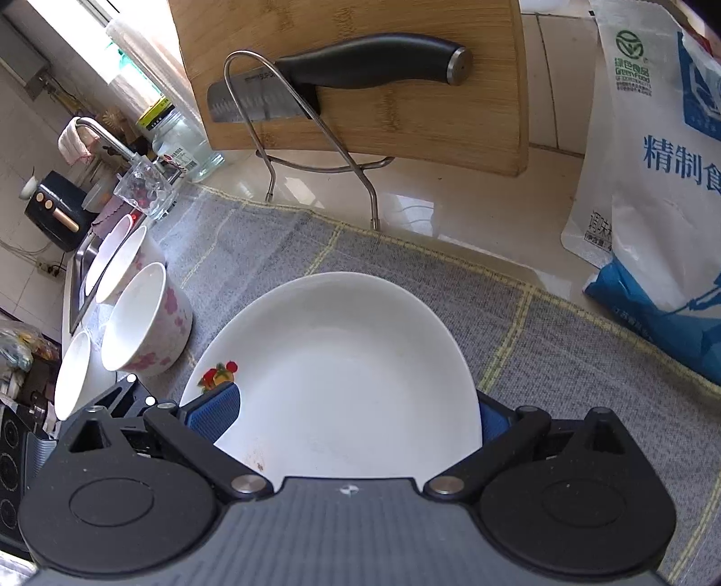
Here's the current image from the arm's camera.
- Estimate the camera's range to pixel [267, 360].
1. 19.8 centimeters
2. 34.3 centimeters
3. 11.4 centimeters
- 1
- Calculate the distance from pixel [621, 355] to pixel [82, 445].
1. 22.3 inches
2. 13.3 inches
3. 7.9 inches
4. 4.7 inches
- 3
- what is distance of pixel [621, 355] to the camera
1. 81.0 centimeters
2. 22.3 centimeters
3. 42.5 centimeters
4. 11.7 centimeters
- 4
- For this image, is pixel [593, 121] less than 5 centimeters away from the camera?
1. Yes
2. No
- 2
